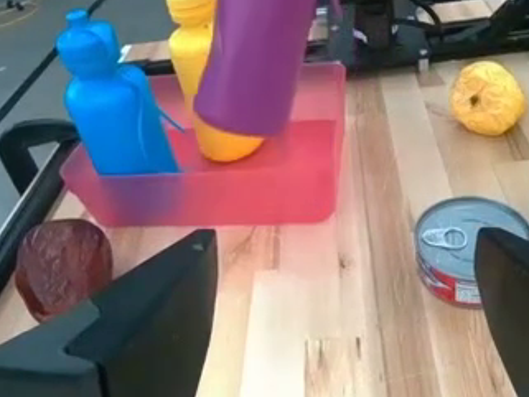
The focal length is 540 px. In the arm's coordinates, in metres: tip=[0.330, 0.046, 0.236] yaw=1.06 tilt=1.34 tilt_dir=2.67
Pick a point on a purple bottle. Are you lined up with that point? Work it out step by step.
Purple bottle: at (262, 14)
Where the gripper would land if it went straight down: below the picture
Error right in the picture ≈ -0.044 m
Error up in the picture ≈ 0.257 m
Picture right, in the arm's axes = (cos(yaw), sin(yaw)) = (cos(1.06), sin(1.06)) = (0.489, 0.872)
Picture up, in the arm's axes = (-sin(yaw), cos(yaw)) = (-0.872, 0.489)
Move = error right × picture right + error up × picture up = -0.044 × (0.489, 0.872) + 0.257 × (-0.872, 0.489) = (-0.246, 0.087) m
New position = tip + move = (0.330, 0.046) + (-0.246, 0.087) = (0.084, 0.133) m
Length of the move = √((-0.246)² + 0.087²) = 0.261 m
Lined up (within 0.02 m)? 0.261 ≥ 0.02, so no
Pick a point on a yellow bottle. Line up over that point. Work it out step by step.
Yellow bottle: at (195, 30)
Where the gripper would land if it went straight down: below the picture
Error right in the picture ≈ -0.129 m
Error up in the picture ≈ 0.396 m
Picture right, in the arm's axes = (cos(yaw), sin(yaw)) = (cos(1.06), sin(1.06)) = (0.489, 0.872)
Picture up, in the arm's axes = (-sin(yaw), cos(yaw)) = (-0.872, 0.489)
Move = error right × picture right + error up × picture up = -0.129 × (0.489, 0.872) + 0.396 × (-0.872, 0.489) = (-0.408, 0.081) m
New position = tip + move = (0.330, 0.046) + (-0.408, 0.081) = (-0.078, 0.127) m
Length of the move = √((-0.408)² + 0.081²) = 0.416 m
Lined up already (within 0.02 m)? 0.416 ≥ 0.02, so no
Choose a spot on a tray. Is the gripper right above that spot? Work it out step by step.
Tray: at (269, 186)
Where the gripper would land if it went straight down: below the picture
Error right in the picture ≈ -0.075 m
Error up in the picture ≈ 0.280 m
Picture right, in the arm's axes = (cos(yaw), sin(yaw)) = (cos(1.06), sin(1.06)) = (0.489, 0.872)
Picture up, in the arm's axes = (-sin(yaw), cos(yaw)) = (-0.872, 0.489)
Move = error right × picture right + error up × picture up = -0.075 × (0.489, 0.872) + 0.280 × (-0.872, 0.489) = (-0.281, 0.072) m
New position = tip + move = (0.330, 0.046) + (-0.281, 0.072) = (0.049, 0.118) m
Length of the move = √((-0.281)² + 0.072²) = 0.290 m
Lined up (within 0.02 m)? 0.290 ≥ 0.02, so no
